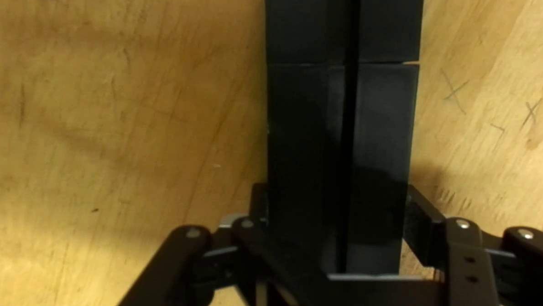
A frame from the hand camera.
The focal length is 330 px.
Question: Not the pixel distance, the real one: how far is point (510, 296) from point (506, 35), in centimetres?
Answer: Approximately 11 centimetres.

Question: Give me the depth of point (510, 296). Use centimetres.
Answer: Approximately 11 centimetres.

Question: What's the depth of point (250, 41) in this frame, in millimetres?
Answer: Approximately 151 millimetres.

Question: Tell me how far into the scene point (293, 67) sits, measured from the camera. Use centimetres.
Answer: Approximately 14 centimetres.

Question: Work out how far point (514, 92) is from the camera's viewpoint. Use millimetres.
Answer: Approximately 157 millimetres.

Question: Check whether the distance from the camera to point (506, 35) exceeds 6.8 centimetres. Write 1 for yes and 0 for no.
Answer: 1

